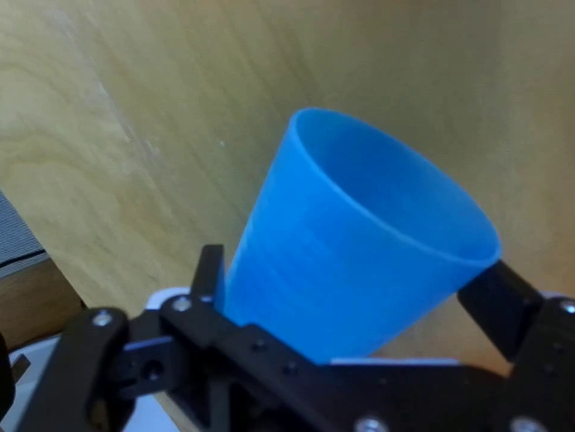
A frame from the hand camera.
### Give the depth of the surface at (412, 373) relative to the camera.
A) 12.3 inches B) 6.8 inches C) 3.7 inches D) 2.1 inches
C)

### How much deeper does the surface at (17, 135) sit in the image than the surface at (174, 302)?
A) 9.0 inches B) 1.4 inches C) 4.8 inches D) 2.6 inches
D)

### Is the surface at (212, 336) nearer the camera than the surface at (0, 303), or is it the reverse?
A) the surface at (0, 303) B) the surface at (212, 336)
B)

### Tell me how far it is between the surface at (412, 373) and the surface at (17, 135).
A) 11.5 inches B) 6.9 inches
B)

